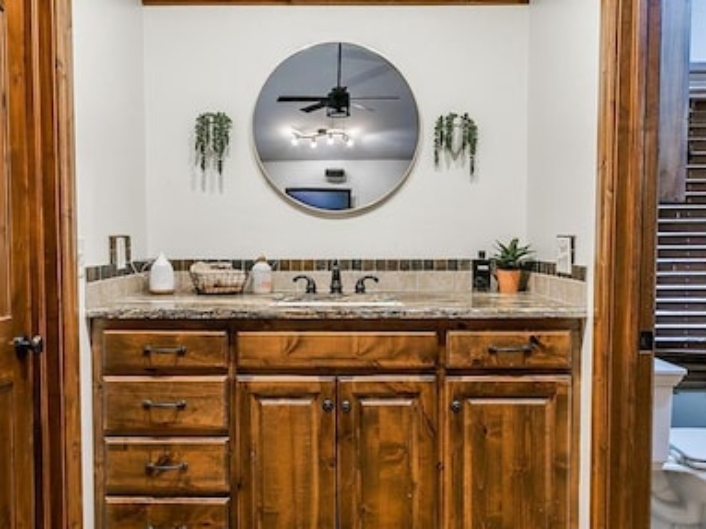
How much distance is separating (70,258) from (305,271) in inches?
42.3

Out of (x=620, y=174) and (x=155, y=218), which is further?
(x=155, y=218)

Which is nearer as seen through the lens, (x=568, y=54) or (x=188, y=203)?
(x=568, y=54)

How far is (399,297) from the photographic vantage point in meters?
2.45

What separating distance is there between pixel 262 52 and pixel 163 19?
434mm

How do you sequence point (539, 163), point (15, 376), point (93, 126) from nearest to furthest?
point (15, 376) → point (93, 126) → point (539, 163)

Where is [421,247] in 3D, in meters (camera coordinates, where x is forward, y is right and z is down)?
(2.70, 0.30, -0.07)

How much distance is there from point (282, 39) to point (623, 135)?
4.96ft

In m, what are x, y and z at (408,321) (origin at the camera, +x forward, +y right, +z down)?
(2.00, 0.18, 0.18)

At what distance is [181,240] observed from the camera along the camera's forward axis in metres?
2.70

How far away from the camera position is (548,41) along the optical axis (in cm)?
234

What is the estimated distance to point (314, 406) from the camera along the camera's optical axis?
2.01m

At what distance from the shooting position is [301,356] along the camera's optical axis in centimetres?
201

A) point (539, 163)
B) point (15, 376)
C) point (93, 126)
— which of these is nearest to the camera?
point (15, 376)

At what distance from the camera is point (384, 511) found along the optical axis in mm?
2025

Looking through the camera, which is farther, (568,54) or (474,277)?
(474,277)

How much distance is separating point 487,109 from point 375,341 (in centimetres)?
123

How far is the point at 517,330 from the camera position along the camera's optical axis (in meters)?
2.00

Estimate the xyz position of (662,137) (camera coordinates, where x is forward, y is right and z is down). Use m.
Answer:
(1.88, 0.95, -0.39)

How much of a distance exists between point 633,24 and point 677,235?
126 centimetres

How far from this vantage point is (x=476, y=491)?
2.01m

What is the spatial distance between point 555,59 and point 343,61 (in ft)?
2.87

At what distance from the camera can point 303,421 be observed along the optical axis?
2.01m
